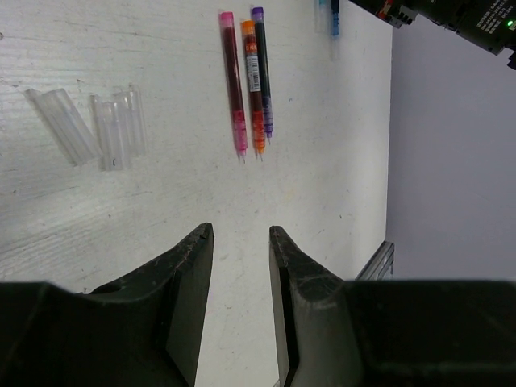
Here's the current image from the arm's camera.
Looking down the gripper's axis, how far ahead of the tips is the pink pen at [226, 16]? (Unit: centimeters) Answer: Approximately 18.5 centimeters.
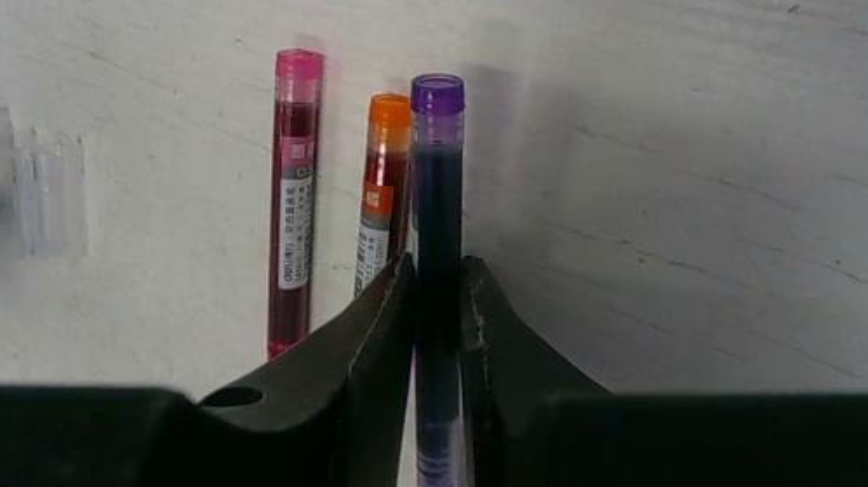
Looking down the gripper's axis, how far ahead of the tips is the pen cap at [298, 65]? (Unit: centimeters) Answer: Approximately 3.7 centimeters.
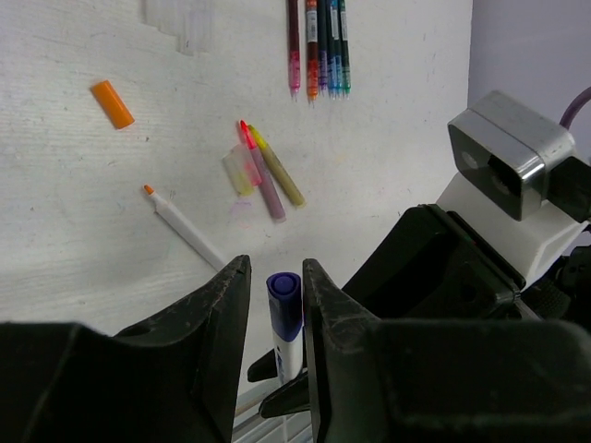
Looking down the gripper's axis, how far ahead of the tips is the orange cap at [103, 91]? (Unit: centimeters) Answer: Approximately 13.4 centimeters.
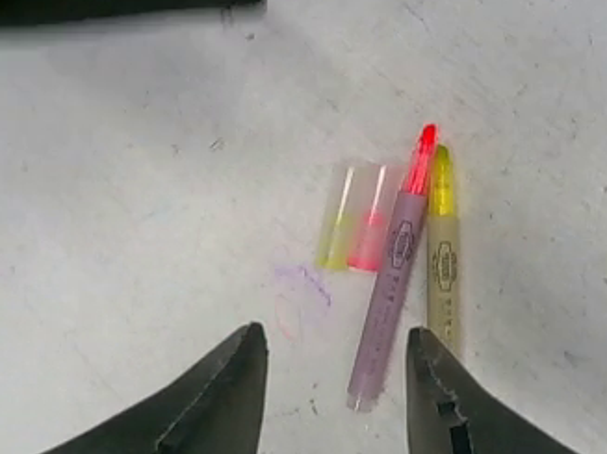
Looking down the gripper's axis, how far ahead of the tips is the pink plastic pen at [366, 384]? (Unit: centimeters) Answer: Approximately 5.1 centimeters.
